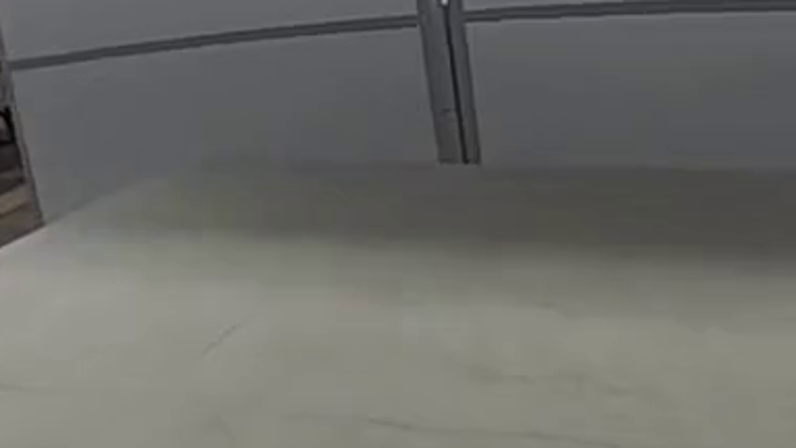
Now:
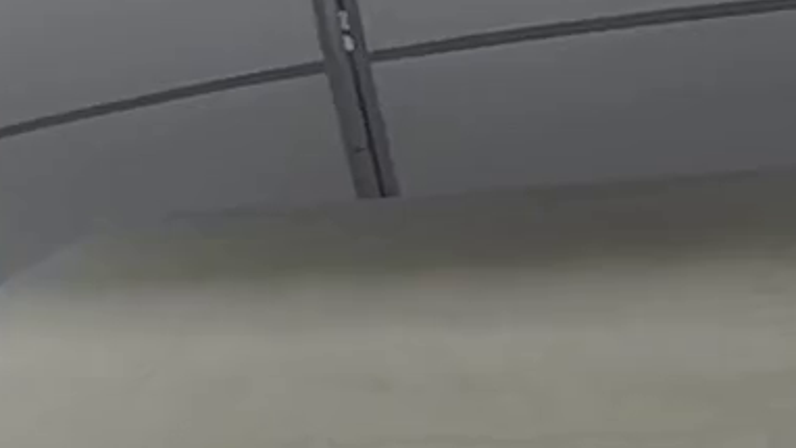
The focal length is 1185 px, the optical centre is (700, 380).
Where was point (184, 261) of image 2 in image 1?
[264, 212]
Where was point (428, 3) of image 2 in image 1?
out of view
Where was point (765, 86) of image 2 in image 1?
out of view
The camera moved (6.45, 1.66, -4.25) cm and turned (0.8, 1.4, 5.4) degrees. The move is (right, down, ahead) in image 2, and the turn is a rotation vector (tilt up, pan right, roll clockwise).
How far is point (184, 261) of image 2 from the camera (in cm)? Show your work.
Match in image 1: (264, 212)
Lens distortion: too large to triangulate
Depth by eye ≈ 124.6 cm
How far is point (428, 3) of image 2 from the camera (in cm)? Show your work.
Match in image 1: out of view, so can't triangulate
Depth by eye ≈ 166.1 cm
